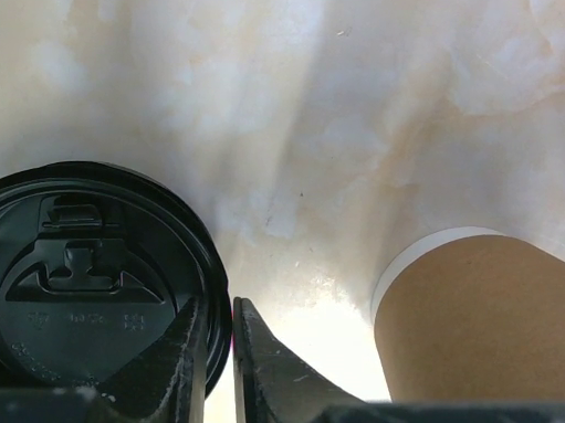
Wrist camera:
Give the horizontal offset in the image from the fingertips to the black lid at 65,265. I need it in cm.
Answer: left 5 cm
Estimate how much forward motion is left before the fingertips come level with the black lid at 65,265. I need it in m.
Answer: around 0.01 m
